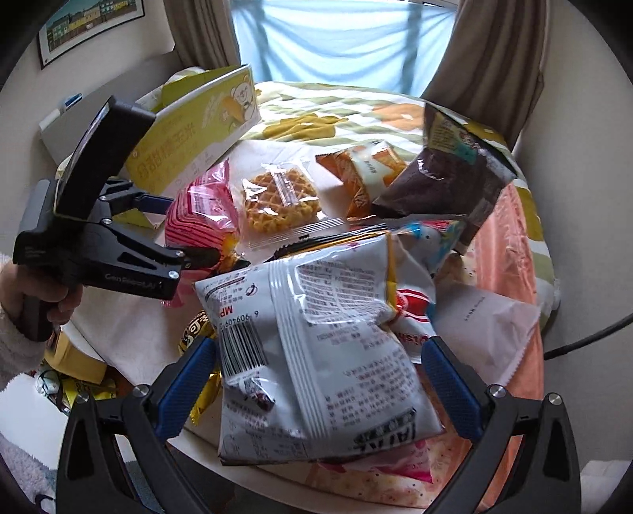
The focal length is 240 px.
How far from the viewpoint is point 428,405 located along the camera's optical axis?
89mm

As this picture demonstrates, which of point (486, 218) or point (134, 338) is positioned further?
point (134, 338)

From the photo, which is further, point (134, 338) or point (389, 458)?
point (134, 338)

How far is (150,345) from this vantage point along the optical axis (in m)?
0.186

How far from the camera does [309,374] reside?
89mm

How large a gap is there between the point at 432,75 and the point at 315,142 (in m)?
0.993

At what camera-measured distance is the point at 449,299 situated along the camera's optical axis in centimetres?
16.7

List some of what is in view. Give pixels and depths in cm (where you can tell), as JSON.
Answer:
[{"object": "pink pack", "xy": [202, 214], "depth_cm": 16.2}, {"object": "white-grey chip bag", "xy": [317, 344]}, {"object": "orange bag", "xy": [359, 172], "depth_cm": 22.5}, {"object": "flowered cover", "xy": [356, 103], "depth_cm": 84.3}]

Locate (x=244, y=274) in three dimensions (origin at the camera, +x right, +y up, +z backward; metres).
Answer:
(-0.035, -0.003, -0.116)

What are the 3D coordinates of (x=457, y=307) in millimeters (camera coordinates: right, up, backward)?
(105, -28, -158)

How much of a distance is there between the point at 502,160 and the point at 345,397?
0.232 m

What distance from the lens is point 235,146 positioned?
357mm

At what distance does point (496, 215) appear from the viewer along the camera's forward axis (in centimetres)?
24.7

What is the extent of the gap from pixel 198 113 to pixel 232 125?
85 millimetres

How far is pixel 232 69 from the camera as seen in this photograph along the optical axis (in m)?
0.311

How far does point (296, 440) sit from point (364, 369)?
4.1cm

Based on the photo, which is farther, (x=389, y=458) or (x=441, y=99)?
(x=441, y=99)

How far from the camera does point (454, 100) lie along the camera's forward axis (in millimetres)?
873
